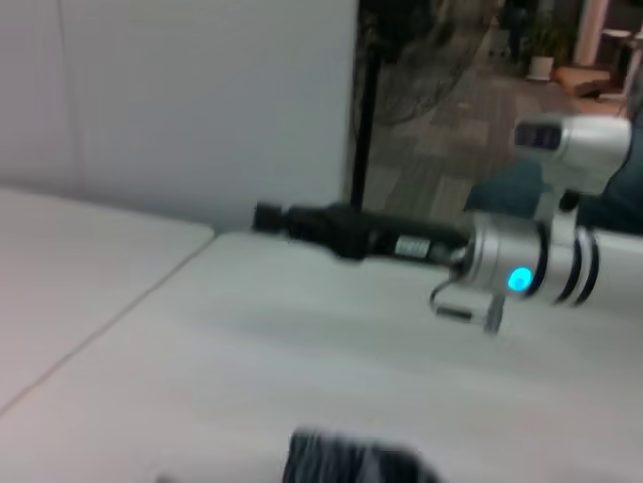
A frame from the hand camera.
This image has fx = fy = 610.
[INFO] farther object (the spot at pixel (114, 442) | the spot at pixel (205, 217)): The spot at pixel (205, 217)
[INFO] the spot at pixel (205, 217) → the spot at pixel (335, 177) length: 20.3 cm
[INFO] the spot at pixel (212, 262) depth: 75.0 cm
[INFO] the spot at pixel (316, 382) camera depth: 53.9 cm
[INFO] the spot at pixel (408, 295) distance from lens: 69.7 cm
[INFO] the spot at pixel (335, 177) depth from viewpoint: 81.7 cm
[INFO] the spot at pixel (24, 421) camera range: 47.6 cm
